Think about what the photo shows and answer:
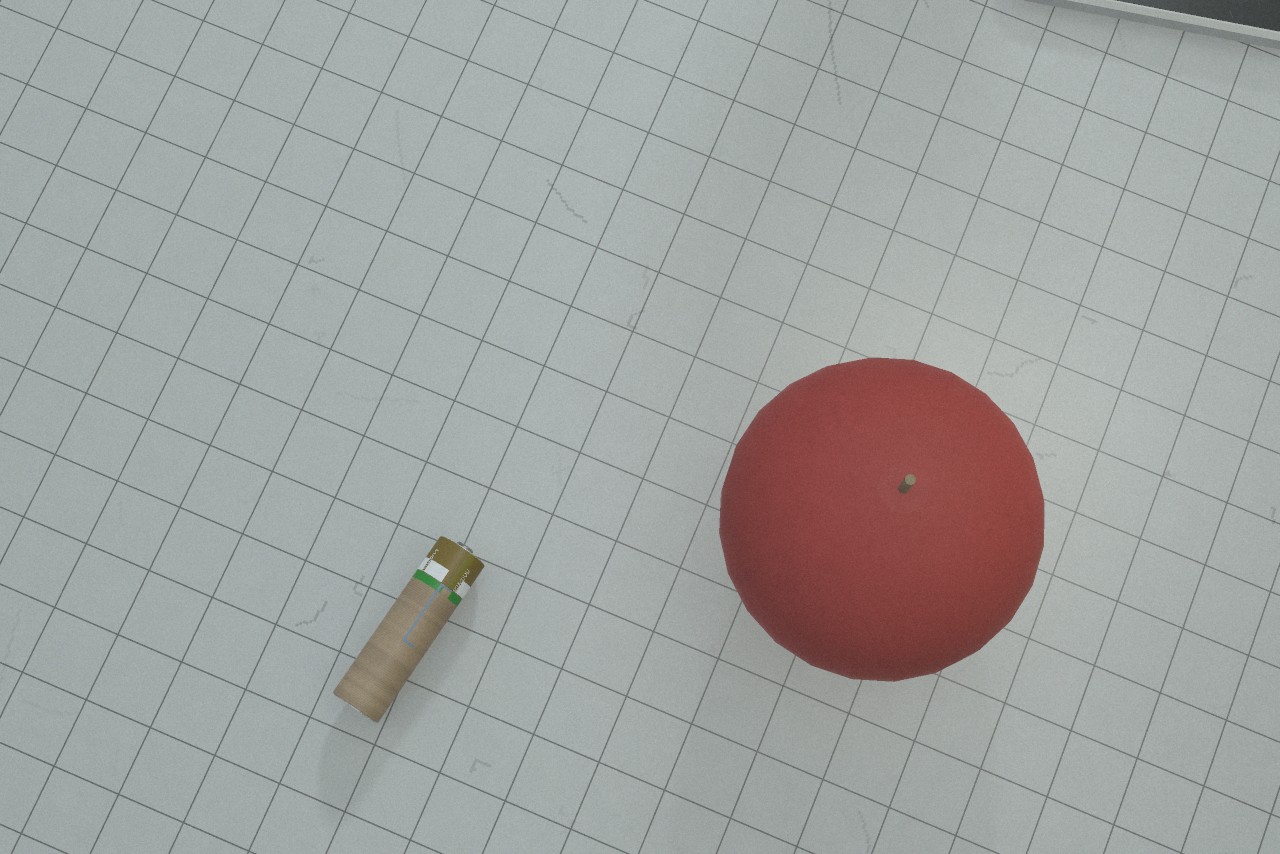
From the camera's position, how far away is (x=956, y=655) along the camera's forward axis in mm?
463

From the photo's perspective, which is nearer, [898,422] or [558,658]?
[898,422]

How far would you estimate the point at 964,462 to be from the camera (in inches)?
17.66

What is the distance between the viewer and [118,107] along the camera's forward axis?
54.2cm

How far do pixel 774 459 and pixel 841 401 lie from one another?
0.070 ft

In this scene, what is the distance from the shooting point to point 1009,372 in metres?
0.529

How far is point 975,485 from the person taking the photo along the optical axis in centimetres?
44.7

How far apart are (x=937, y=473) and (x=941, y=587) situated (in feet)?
0.087

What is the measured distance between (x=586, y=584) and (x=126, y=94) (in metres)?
0.193

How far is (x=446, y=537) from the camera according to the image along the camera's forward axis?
50.4cm

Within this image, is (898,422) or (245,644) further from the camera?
(245,644)

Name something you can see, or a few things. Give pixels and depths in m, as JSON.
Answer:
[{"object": "battery", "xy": [409, 628], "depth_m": 0.495}]

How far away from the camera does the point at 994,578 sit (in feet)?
1.479

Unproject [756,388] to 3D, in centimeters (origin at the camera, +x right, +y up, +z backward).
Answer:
(3.2, 1.1, -52.7)

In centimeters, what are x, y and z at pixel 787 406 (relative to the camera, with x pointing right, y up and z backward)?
(3.6, 0.5, -46.6)

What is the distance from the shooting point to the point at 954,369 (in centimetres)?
52.9

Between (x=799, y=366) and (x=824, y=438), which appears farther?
(x=799, y=366)

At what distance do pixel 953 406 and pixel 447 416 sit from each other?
14.4 cm
